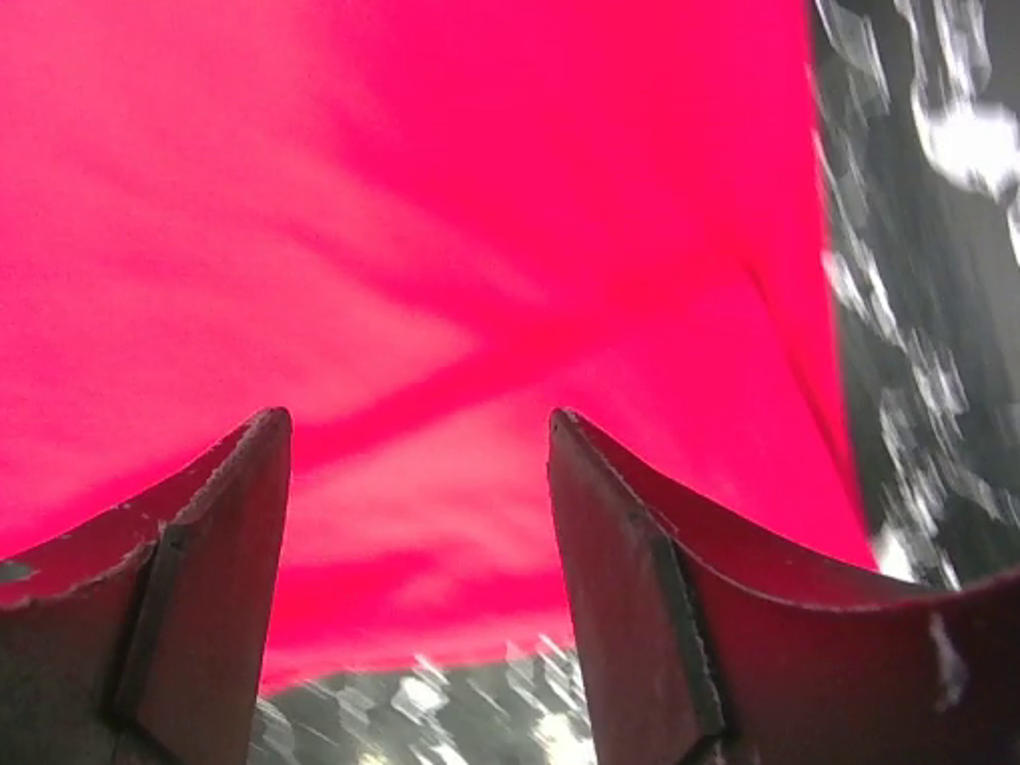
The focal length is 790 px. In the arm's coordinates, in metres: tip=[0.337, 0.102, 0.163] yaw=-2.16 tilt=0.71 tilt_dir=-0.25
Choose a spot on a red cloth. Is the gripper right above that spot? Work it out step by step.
Red cloth: at (417, 149)
Going straight down, the gripper lands at: (528, 298)
Error right in the picture ≈ -0.040 m
Error up in the picture ≈ 0.053 m
Picture right, in the arm's axes = (cos(yaw), sin(yaw)) = (cos(-2.16), sin(-2.16)) = (-0.556, -0.831)
Picture up, in the arm's axes = (-sin(yaw), cos(yaw)) = (0.831, -0.556)
Move = error right × picture right + error up × picture up = -0.040 × (-0.556, -0.831) + 0.053 × (0.831, -0.556) = (0.066, 0.004) m
Target = tip + move = (0.337, 0.102) + (0.066, 0.004) = (0.403, 0.106) m
Length of the move = √(0.066² + 0.004²) = 0.066 m
Lined up (within 0.02 m)? 0.066 ≥ 0.02, so no
